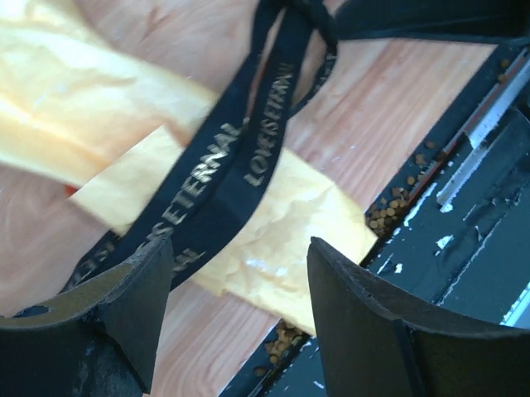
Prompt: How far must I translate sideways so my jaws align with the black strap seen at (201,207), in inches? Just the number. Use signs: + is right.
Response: -0.8

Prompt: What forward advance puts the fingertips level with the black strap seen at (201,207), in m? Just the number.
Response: 0.032

